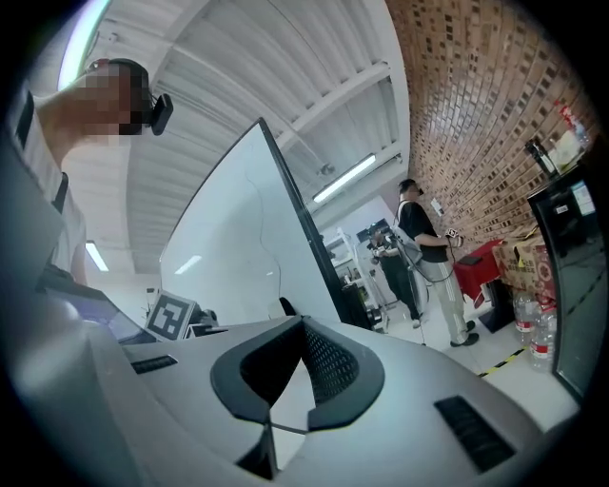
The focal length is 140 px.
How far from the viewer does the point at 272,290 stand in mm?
304

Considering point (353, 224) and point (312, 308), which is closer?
point (312, 308)

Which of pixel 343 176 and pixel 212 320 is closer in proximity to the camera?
pixel 212 320

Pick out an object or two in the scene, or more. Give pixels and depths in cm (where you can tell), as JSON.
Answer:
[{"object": "person", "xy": [428, 256]}, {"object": "ribbed ceiling", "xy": [285, 68]}, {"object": "tube light", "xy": [347, 179], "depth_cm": 233.1}]

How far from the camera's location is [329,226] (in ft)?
13.820

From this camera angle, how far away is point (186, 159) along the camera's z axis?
139.9 centimetres

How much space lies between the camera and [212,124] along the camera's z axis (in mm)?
1207

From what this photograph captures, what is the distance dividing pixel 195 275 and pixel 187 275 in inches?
3.99

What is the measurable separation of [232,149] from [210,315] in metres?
0.603

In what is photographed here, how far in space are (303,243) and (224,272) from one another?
287 millimetres

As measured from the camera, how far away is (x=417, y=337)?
155.7 centimetres

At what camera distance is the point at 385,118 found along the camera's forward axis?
1.810 meters

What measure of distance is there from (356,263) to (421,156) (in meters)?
2.334

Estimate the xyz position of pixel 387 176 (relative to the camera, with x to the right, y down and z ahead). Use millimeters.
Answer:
(2025, -1505, 2932)

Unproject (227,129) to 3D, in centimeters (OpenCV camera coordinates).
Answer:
(-88.5, -132.1, 135.4)

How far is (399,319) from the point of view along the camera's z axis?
2.393 metres

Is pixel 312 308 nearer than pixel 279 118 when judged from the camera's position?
Yes

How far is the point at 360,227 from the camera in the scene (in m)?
3.925
